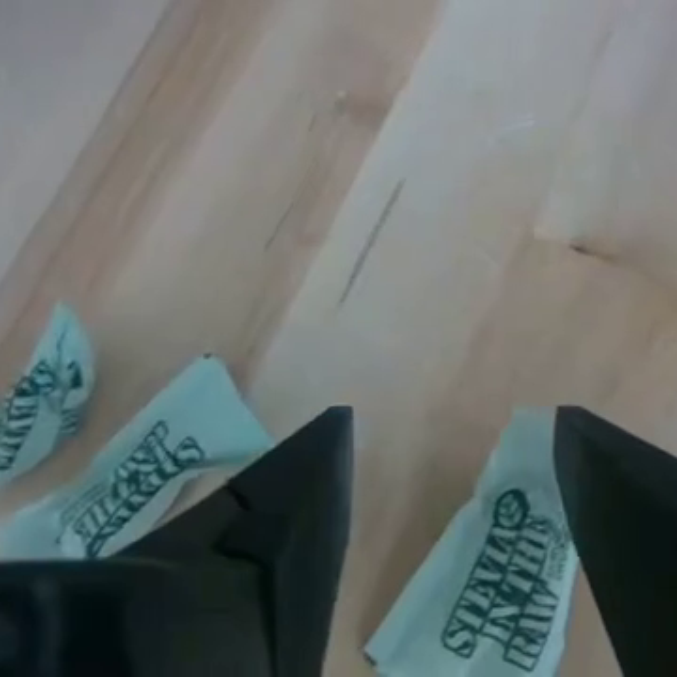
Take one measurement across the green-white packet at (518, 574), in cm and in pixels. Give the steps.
Physical size ≈ 2.8 cm
Edges: (447, 529), (569, 607)
Size in pixels = √((569 − 447)² + (607 − 529)²) = 145 px
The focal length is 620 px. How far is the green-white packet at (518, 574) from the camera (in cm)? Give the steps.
Distance from the camera = focal length × physical size ÷ size in pixels = 620 × 2.8 ÷ 145 = 12.0 cm
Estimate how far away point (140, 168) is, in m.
0.161
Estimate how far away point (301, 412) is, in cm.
13.9
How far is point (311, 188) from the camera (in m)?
0.156
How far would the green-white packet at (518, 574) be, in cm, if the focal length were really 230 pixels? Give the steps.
Distance from the camera = focal length × physical size ÷ size in pixels = 230 × 2.8 ÷ 145 = 4.4 cm
